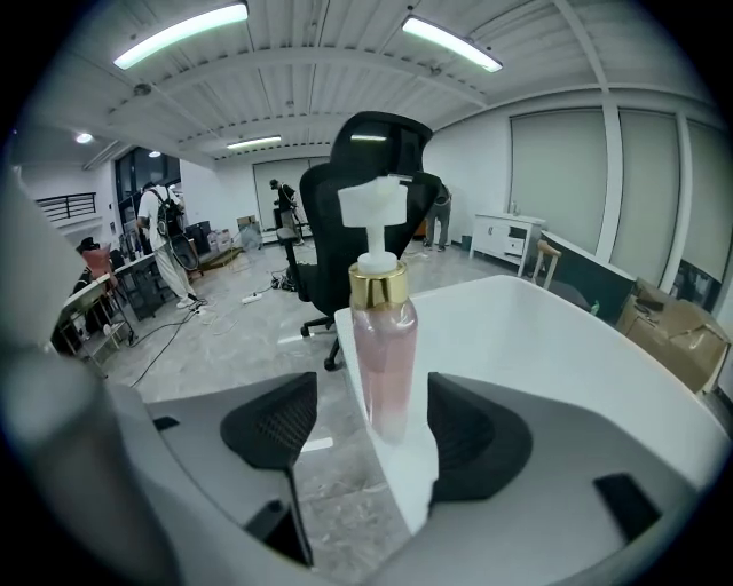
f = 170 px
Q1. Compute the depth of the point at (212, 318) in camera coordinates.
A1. 1.36 m.

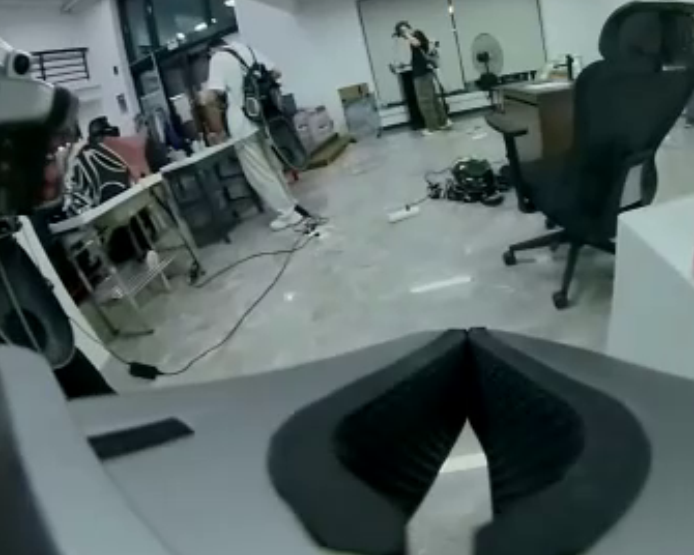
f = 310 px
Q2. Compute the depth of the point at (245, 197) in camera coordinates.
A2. 3.44 m.

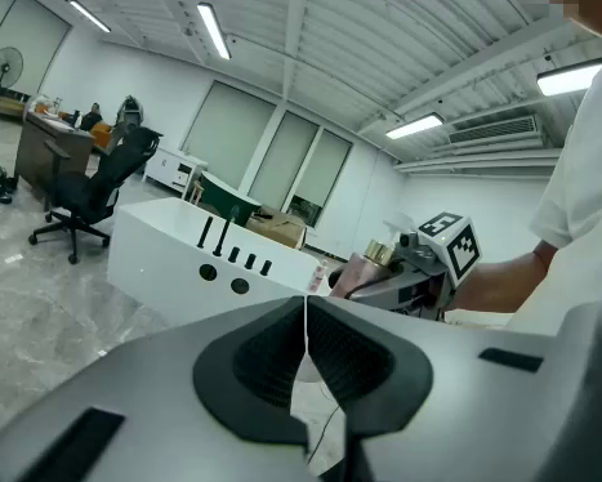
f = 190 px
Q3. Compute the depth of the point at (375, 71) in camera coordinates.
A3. 1.75 m.

